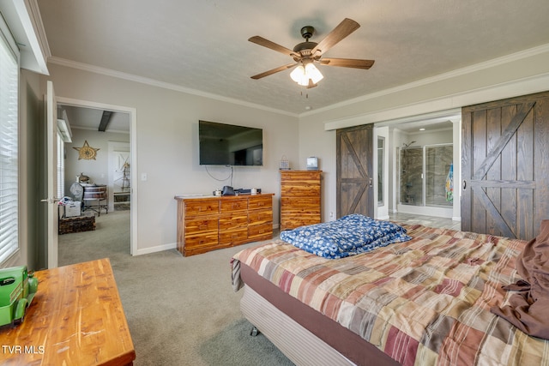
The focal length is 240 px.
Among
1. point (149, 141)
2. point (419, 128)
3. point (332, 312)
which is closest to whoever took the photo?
point (332, 312)

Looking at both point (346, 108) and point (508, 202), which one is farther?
point (346, 108)

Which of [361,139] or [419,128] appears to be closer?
[361,139]

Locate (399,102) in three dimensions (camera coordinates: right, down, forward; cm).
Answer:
(199, -128, 382)

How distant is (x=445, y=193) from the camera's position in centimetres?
661

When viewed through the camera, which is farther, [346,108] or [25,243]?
[346,108]

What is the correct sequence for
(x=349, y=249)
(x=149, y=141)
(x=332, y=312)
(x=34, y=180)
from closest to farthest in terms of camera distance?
(x=332, y=312) < (x=349, y=249) < (x=34, y=180) < (x=149, y=141)

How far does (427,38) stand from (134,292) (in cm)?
398

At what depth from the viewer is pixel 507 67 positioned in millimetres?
2871

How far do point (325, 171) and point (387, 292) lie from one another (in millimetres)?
4045

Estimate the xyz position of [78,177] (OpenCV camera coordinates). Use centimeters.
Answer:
(-582, -15, 713)

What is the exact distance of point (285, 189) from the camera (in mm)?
4754

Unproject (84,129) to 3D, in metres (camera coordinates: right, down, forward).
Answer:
(-5.77, -1.62, 7.30)

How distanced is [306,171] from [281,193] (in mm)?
673

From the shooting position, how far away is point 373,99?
13.6 ft

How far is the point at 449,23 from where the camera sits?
224 centimetres

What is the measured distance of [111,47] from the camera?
2.68 m

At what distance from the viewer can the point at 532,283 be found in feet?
3.51

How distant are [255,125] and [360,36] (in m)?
2.70

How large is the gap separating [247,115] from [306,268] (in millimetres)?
3842

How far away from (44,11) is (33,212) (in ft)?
6.29

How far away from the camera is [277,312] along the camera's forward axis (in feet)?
4.91

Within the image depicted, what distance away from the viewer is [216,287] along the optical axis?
256cm
